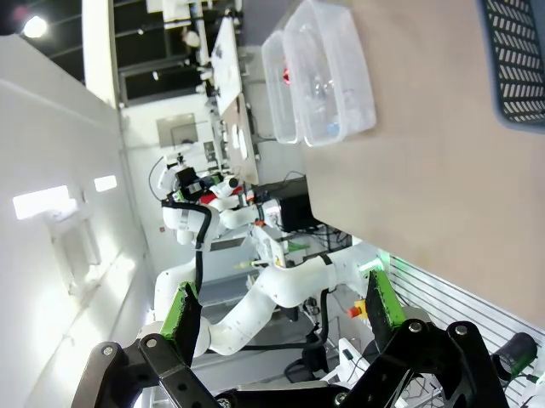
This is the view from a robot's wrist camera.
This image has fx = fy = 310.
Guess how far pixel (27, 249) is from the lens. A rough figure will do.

around 7ft

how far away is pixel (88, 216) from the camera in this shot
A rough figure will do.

around 11ft

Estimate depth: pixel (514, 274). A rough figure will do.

around 1ft

